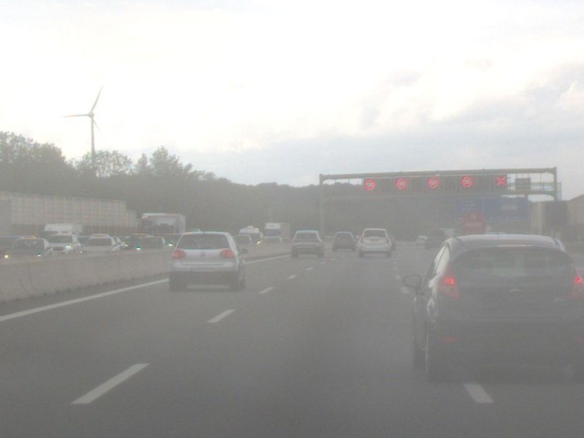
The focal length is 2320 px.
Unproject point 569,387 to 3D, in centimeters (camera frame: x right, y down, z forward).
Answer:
(265, 160, 2208)

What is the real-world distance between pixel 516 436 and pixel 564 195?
4.58 m

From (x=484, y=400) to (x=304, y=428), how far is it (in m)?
3.45

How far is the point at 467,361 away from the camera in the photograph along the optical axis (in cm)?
2109

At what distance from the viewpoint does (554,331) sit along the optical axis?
68.4 ft

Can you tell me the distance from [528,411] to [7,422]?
4349 mm

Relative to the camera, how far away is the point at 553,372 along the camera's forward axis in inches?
840

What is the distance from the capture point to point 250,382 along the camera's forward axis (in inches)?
904

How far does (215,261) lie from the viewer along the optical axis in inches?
2186

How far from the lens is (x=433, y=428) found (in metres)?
17.7

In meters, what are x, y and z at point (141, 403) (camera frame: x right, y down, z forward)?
(-1.29, 1.57, 19.93)

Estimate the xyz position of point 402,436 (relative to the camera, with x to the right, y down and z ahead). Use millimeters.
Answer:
(816, 1590, 17030)

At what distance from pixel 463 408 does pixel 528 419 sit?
1.56 metres

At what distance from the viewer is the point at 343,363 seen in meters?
25.9

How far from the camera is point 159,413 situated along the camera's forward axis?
1918 cm

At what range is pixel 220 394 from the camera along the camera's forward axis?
21.0 m

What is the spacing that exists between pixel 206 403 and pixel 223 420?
1.74 m

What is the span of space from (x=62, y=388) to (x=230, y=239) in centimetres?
3373
